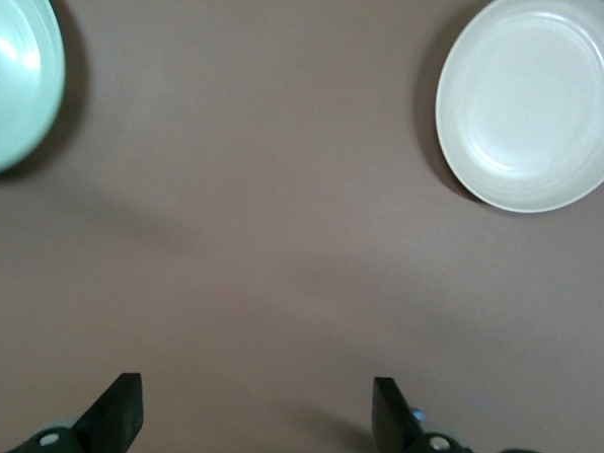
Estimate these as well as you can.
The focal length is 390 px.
<question>Determine whether the plate near (519,103) is within 0.9 metres of the end-effector fingertips.
1) Yes
2) No</question>
<answer>1)</answer>
